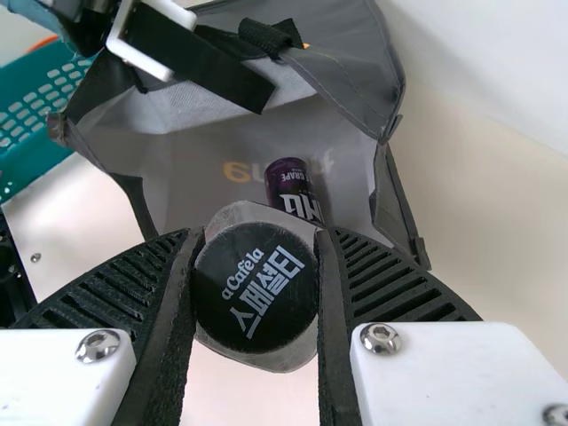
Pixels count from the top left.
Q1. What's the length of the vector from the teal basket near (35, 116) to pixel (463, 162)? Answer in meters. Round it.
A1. Looks like 0.78 m.

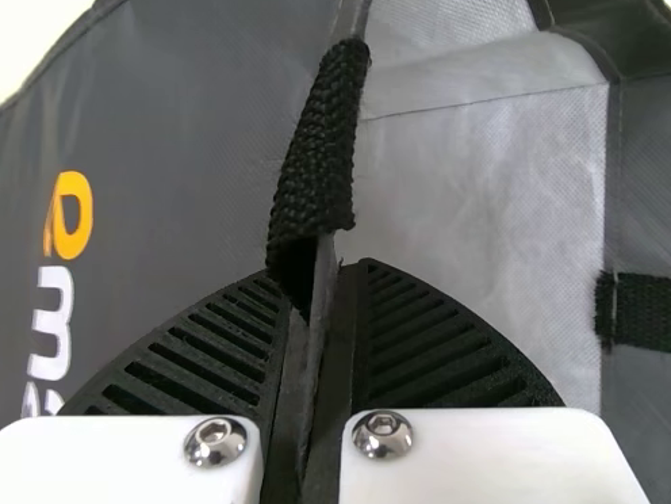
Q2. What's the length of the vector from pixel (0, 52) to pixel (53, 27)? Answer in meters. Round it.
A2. Looks like 0.06 m.

